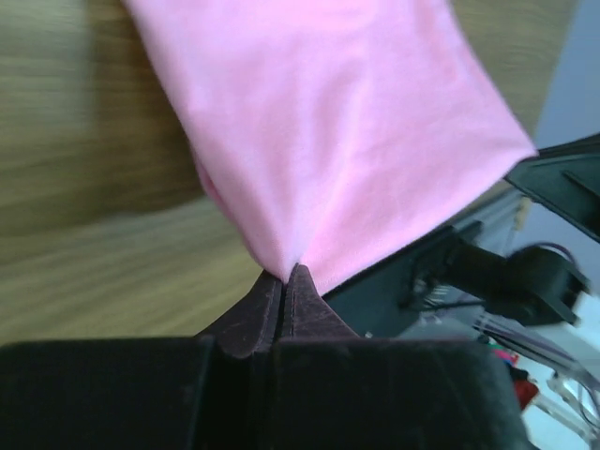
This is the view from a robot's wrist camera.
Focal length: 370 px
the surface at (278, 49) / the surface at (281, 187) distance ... 7.7 cm
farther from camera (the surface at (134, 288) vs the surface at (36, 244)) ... the surface at (134, 288)
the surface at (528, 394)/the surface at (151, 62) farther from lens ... the surface at (528, 394)
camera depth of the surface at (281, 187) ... 16.5 cm
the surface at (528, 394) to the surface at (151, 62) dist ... 93.7 cm
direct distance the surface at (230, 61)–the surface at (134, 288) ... 12.3 cm
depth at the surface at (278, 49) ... 18.7 cm
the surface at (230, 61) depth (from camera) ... 17.0 cm
